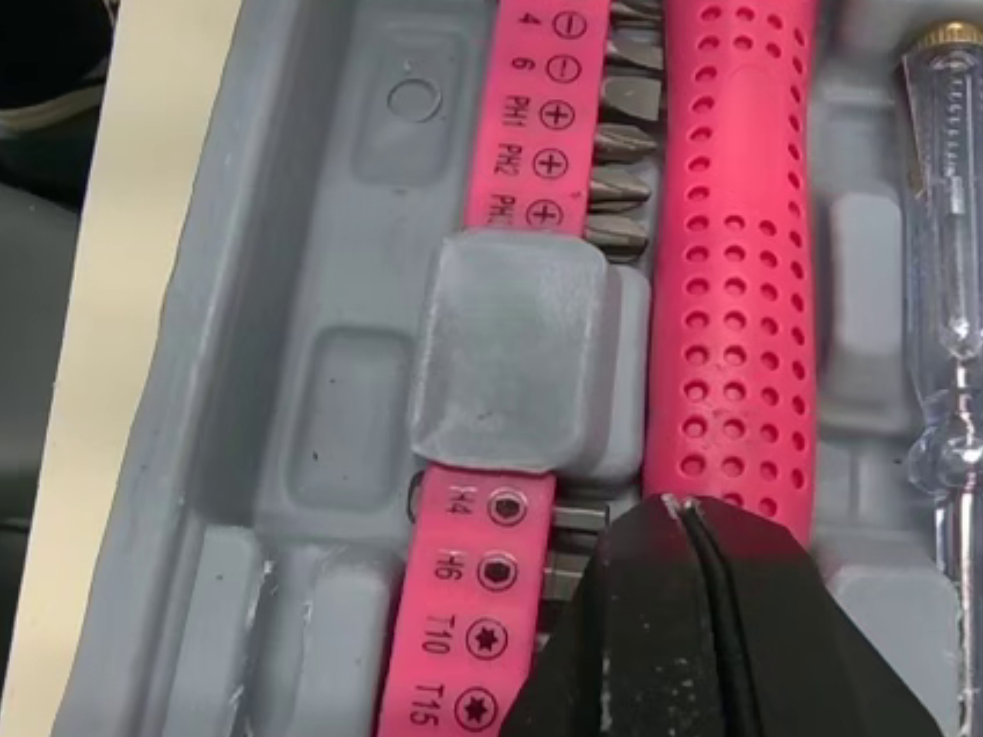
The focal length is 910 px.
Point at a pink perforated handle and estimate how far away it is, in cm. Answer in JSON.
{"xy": [736, 239], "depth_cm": 11.7}
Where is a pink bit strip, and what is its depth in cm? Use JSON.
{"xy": [469, 659], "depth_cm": 10.5}
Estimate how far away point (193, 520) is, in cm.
10.6
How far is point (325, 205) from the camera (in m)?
0.133
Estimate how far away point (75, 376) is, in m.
0.134
